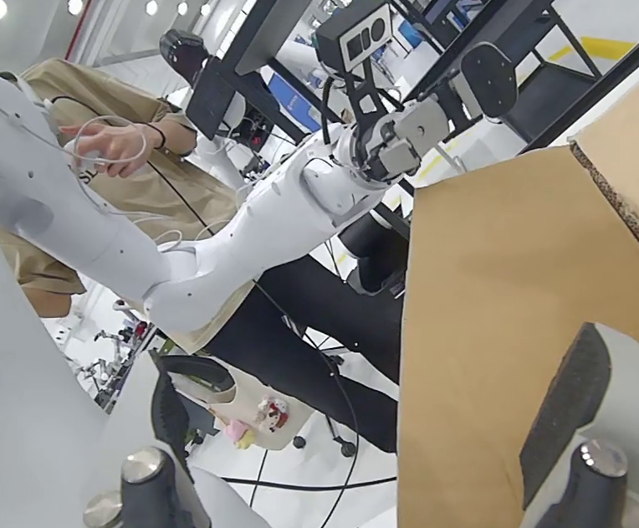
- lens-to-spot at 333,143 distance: 49.5 cm
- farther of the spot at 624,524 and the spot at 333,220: The spot at 333,220
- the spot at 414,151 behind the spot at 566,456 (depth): 31.9 cm
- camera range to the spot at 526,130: 180.3 cm
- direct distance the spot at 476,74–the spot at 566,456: 35.6 cm
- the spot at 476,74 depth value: 34.8 cm
